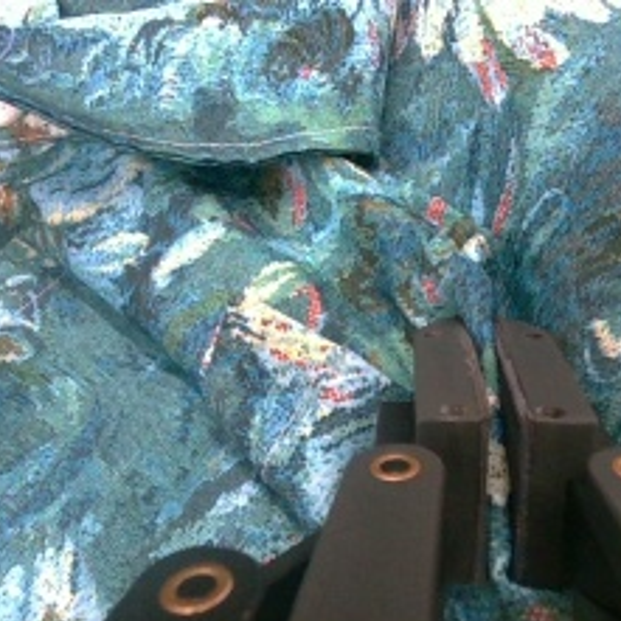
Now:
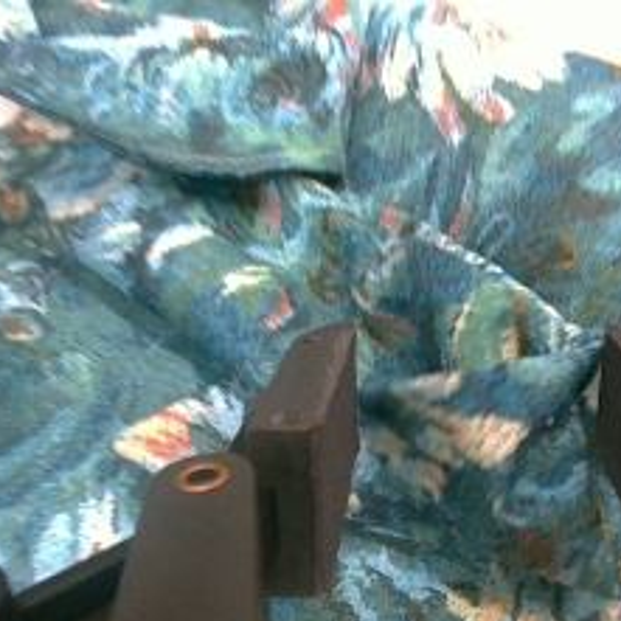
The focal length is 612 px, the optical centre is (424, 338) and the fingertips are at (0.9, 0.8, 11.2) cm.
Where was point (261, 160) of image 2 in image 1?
[276, 142]
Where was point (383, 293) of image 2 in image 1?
[436, 304]
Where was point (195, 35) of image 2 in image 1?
[204, 2]
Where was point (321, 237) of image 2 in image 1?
[355, 230]
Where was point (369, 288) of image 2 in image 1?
[416, 296]
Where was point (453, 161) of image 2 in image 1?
[496, 126]
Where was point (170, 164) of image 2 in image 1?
[166, 154]
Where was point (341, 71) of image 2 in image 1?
[372, 30]
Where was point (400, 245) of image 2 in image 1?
[455, 251]
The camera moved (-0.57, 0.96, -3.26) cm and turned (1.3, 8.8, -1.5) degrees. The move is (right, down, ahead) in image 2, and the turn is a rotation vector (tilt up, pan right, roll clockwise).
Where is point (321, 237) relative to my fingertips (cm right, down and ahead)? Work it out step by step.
In image 1: (355, 230)
Lens distortion: small
Without the rotation = (355, 230) rotated by (-1.3, -8.8, 1.5) degrees = (261, 238)
Parallax in x = 261 - 321 = -60 px
Pixels from centre = 261 - 424 = -163 px
Depth = (focal length * move right - pixels from centre * move ahead) / parallax = (612 * (-0.57) - (-163) * (-3.26)) / (-60) = (-348.84 - 531.38) / (-60) = -880.22 / (-60) = 14.7 cm
Right of the camera = (x - centre x) * depth / focal length = (321 - 424) * 14.7 / 612 = -2.5 cm
Down from the camera = (y - centre y) * depth / focal length = (237 - 338) * 14.7 / 612 = -2.4 cm
Offset = (right, down, depth) - fingertips = (-2.5, -2.4, 14.7) - (0.9, 0.8, 11.2) = (-3.4, -3.2, 3.5) cm
If I closed now, would that point be between the fingertips? no
